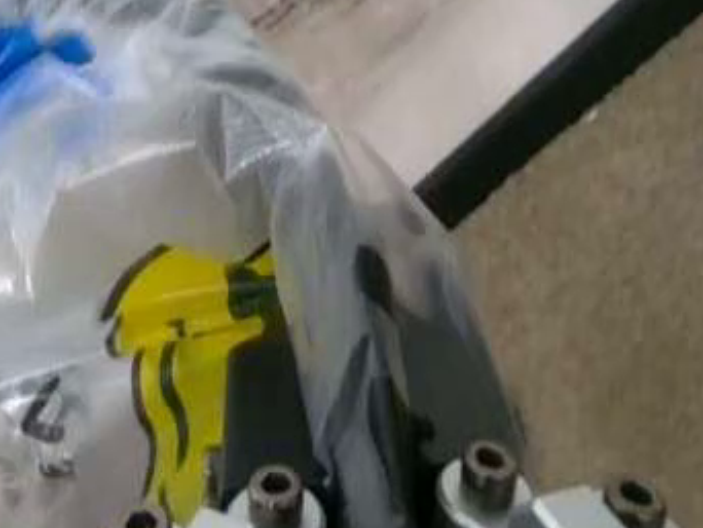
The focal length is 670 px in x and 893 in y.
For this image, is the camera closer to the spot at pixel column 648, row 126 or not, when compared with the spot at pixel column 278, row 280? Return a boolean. False
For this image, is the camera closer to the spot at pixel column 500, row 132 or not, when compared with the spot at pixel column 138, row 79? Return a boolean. False
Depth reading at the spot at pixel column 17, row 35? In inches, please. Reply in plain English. It's 4.9 in away.
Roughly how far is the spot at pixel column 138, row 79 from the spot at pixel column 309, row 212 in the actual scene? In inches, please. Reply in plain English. It comes to 1.5 in.
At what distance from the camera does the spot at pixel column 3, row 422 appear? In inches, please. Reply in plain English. The depth is 5.2 in.
